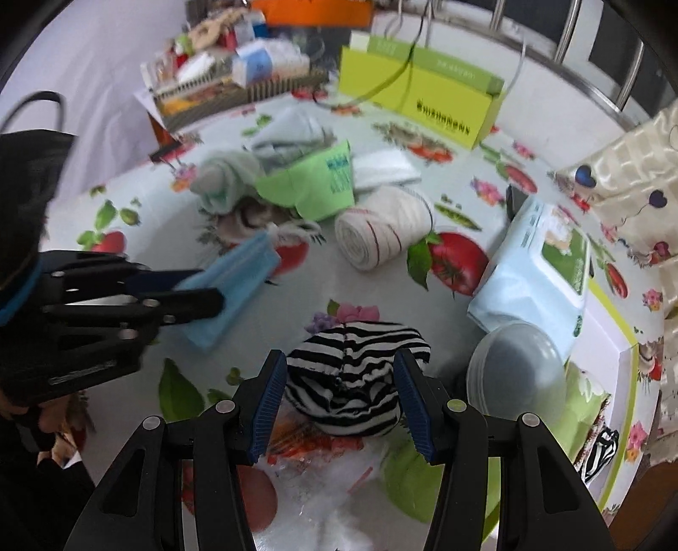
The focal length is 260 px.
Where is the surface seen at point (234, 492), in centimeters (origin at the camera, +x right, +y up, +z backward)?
(-2.4, -4.8, -4.3)

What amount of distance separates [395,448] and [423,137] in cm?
35.1

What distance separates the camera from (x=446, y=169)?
0.865 ft

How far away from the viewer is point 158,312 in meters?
0.11

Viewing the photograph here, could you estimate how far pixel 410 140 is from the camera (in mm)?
290

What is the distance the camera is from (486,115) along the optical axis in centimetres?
24.9

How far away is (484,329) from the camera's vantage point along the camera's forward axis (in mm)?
144

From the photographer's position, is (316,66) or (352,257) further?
(316,66)

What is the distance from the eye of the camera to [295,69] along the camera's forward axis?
351 millimetres

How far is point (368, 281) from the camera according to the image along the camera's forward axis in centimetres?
18.0

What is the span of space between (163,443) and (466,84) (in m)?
0.42

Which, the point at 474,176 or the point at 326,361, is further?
the point at 474,176

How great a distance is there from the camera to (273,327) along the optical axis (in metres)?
0.16

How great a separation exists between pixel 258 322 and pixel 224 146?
0.23 meters

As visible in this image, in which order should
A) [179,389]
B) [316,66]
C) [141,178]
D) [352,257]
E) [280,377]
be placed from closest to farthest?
[280,377] < [179,389] < [352,257] < [141,178] < [316,66]

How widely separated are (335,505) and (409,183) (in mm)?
272

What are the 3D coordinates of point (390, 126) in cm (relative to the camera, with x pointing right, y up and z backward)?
(7.1, 22.0, -30.3)

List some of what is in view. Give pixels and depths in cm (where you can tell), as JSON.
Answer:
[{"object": "clear round lid", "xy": [517, 369]}, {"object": "black-and-white striped sock roll", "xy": [343, 382], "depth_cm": 11.7}, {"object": "mask", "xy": [237, 271], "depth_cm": 15.2}]
